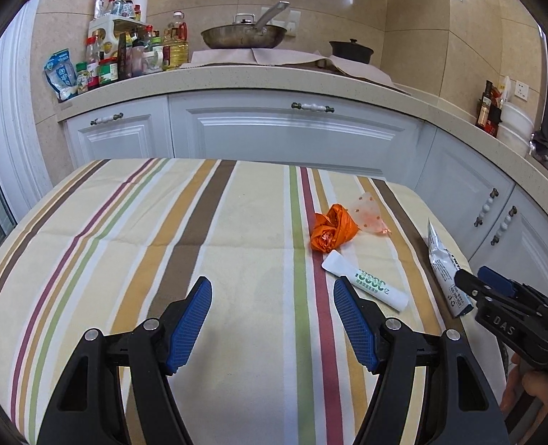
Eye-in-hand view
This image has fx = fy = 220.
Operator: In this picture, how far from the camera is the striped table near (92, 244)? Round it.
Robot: 8 inches
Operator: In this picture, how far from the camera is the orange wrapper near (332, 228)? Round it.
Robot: 9 inches
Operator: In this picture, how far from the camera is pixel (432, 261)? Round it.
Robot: 8 inches
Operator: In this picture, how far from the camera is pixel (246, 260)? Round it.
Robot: 9 inches
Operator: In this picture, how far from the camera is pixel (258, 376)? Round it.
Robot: 5 inches
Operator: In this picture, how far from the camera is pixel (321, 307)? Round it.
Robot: 7 inches
